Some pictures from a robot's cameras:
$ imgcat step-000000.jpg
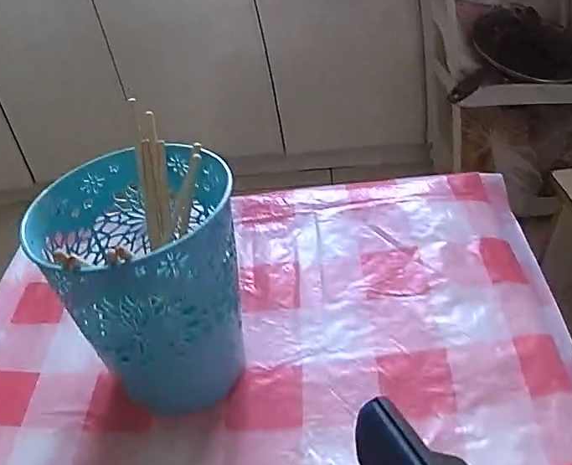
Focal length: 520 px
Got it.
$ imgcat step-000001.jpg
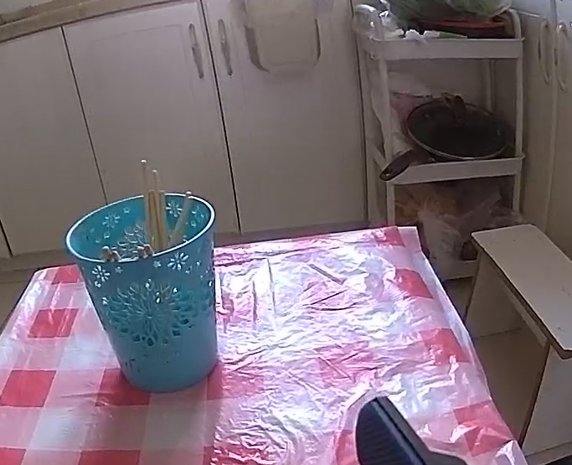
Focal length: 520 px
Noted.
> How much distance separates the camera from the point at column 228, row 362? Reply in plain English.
The depth is 51 centimeters.
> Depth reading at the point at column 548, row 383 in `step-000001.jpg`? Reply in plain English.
76 centimeters.
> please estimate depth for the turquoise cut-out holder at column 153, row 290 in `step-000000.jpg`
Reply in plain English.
27 centimeters from the camera.
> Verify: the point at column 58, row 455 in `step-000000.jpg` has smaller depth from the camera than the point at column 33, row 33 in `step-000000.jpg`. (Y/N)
Y.
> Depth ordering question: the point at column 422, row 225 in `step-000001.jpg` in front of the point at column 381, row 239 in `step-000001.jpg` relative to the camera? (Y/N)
N.
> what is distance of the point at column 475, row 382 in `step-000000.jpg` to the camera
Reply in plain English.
Around 34 centimeters.
